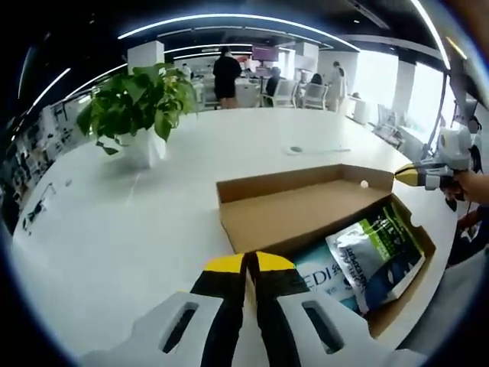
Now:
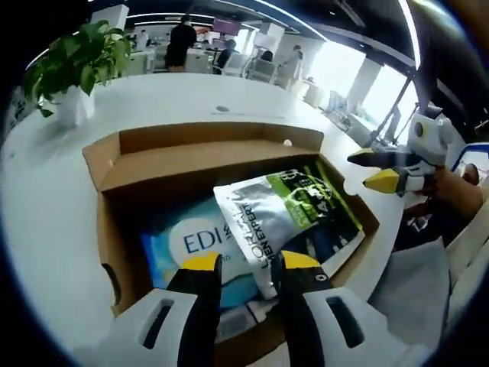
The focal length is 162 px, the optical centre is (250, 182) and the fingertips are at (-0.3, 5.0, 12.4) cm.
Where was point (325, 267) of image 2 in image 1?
[397, 287]
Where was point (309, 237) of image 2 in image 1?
[389, 266]
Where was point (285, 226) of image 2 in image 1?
[374, 261]
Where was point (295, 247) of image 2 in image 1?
[380, 275]
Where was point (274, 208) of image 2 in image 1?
[367, 248]
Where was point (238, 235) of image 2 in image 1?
[345, 272]
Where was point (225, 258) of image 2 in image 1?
[332, 290]
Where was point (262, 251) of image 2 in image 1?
[360, 280]
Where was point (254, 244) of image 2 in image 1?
[355, 277]
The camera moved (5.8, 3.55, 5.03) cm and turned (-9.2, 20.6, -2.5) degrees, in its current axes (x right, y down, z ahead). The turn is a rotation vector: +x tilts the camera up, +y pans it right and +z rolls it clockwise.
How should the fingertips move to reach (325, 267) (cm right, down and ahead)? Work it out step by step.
In image 1: (397, 287)
Lens distortion: too large to triangulate
Depth by eye ≈ 13.6 cm
Right of the camera ≈ 7.6 cm
Down from the camera ≈ 8.7 cm
From the fingertips = (right, down, depth) − fingertips = (7.6, 8.7, 13.6) − (-0.3, 5.0, 12.4) = (7.9, 3.7, 1.2) cm
Between the fingers? no
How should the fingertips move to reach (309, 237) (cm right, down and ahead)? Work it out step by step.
In image 1: (389, 266)
Lens distortion: too large to triangulate
Depth by eye ≈ 15.0 cm
Right of the camera ≈ 6.0 cm
Down from the camera ≈ 5.6 cm
From the fingertips = (right, down, depth) − fingertips = (6.0, 5.6, 15.0) − (-0.3, 5.0, 12.4) = (6.3, 0.6, 2.6) cm
Between the fingers? no
